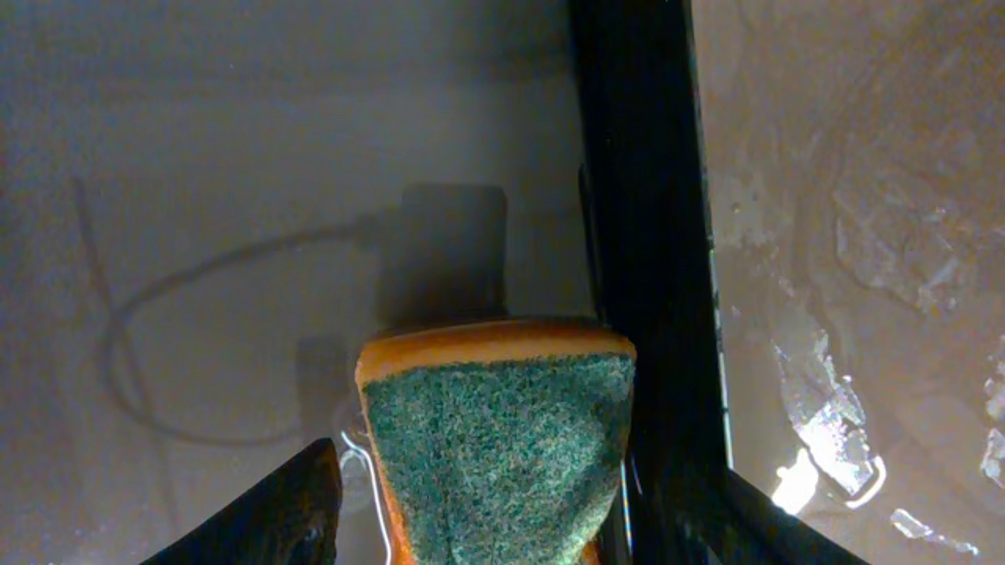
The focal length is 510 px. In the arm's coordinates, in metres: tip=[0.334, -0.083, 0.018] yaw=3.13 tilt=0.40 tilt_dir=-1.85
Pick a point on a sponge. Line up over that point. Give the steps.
Sponge: at (497, 397)
Where the gripper would land: (498, 463)
Offset right in the picture ≈ -0.001 m
Offset up in the picture ≈ 0.015 m
Picture right, in the arm's axes = (cos(yaw), sin(yaw)) = (cos(3.13), sin(3.13)) = (-1.000, 0.012)
Picture up, in the arm's axes = (-sin(yaw), cos(yaw)) = (-0.012, -1.000)
Move = offset right · picture right + offset up · picture up = -0.001 · (-1.000, 0.012) + 0.015 · (-0.012, -1.000) = (0.001, -0.015) m
New position = tip + move = (0.334, -0.083) + (0.001, -0.015) = (0.335, -0.098) m
Distance to move = √(0.001² + (-0.015)²) = 0.015 m
Lined up already (within 0.02 m)? 0.015 < 0.02, so yes
